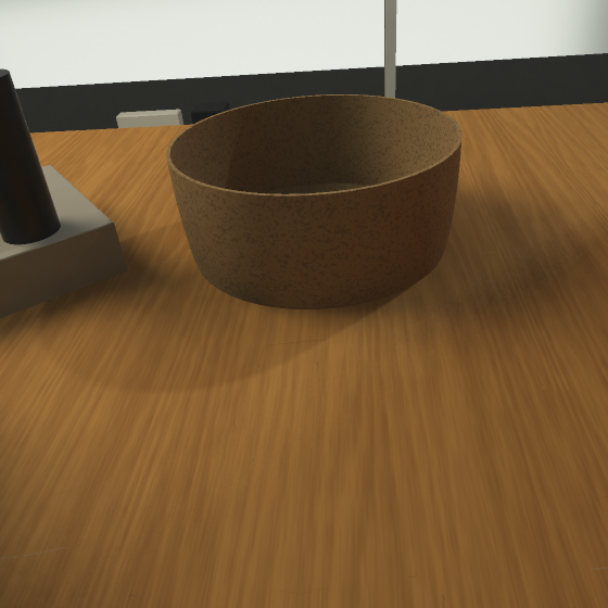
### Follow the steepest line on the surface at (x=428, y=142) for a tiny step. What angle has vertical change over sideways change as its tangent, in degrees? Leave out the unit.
88

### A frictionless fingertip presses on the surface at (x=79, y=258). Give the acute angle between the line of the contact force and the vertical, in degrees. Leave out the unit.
90

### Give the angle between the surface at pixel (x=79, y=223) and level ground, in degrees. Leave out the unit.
0

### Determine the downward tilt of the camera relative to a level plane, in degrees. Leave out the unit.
34

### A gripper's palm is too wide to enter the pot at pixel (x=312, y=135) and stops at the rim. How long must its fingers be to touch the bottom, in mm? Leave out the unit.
49

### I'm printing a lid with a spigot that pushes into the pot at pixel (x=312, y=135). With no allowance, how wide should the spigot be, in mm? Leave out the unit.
128

